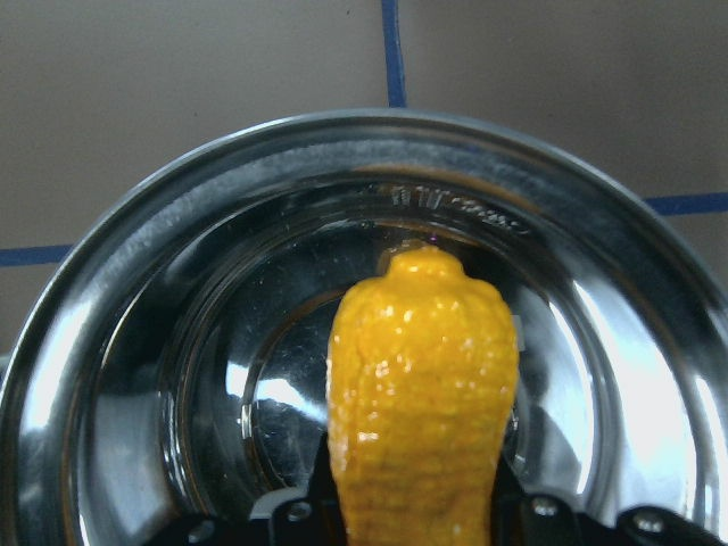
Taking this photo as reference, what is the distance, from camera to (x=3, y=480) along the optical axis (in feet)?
0.52

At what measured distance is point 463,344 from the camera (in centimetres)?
13.7

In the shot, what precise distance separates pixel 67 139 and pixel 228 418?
0.621ft

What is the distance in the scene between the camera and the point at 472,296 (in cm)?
14.4

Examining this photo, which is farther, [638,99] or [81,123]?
[81,123]

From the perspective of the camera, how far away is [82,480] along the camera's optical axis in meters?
0.18

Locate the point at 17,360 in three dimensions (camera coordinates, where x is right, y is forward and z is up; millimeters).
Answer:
(-106, 157, -27)

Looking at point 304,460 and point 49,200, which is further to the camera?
point 49,200

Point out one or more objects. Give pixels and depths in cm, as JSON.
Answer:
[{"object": "corn", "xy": [422, 386], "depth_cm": 13.4}]

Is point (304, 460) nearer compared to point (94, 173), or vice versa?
point (304, 460)

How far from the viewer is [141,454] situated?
0.669ft

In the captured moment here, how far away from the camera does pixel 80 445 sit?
0.590 feet

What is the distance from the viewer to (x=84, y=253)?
0.16 metres

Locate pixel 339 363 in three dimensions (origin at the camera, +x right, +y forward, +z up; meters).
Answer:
(-0.008, 0.142, -0.025)

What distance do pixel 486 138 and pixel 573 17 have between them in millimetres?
166

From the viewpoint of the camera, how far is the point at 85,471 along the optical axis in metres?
0.18

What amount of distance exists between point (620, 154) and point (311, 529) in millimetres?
248

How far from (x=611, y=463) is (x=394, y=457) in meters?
0.12
